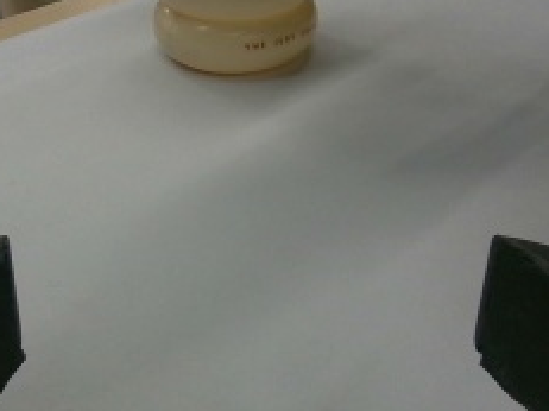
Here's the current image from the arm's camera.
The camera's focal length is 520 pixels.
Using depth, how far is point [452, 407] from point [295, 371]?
About 4.8 cm
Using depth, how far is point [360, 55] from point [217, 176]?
About 15.1 cm
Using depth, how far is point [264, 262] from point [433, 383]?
About 7.3 cm
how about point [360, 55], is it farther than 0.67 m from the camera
No
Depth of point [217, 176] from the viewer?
About 24.3 cm
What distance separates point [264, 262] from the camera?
About 20.4 cm
